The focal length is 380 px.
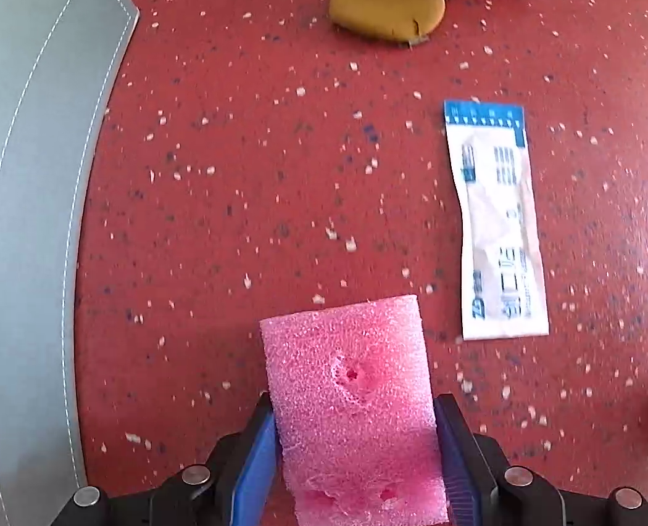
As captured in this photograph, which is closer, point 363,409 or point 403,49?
point 363,409

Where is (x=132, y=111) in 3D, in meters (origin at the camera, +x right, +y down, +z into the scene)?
(-0.083, -0.067, 0.142)

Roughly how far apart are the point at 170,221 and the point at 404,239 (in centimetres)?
8.4

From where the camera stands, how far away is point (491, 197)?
0.125 metres

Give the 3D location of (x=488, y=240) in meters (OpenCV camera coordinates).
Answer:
(0.056, -0.009, 0.122)

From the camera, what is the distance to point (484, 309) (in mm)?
119

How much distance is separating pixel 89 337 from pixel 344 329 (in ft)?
0.336

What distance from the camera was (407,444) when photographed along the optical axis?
0.095m

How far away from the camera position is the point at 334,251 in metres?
0.126

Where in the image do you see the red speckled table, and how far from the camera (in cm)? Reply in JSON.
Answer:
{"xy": [262, 180], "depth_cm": 13.2}

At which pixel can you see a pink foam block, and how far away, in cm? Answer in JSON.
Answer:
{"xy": [350, 409], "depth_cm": 9.9}

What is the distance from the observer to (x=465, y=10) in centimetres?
13.9

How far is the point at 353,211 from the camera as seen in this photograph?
12.8 cm

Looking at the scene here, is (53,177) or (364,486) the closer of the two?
(364,486)

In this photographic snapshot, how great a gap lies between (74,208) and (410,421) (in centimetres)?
14.7

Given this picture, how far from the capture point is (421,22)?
12.8 centimetres

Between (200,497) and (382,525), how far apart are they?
0.192 feet

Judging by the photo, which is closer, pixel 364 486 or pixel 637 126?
pixel 364 486

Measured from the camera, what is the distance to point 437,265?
0.123 m
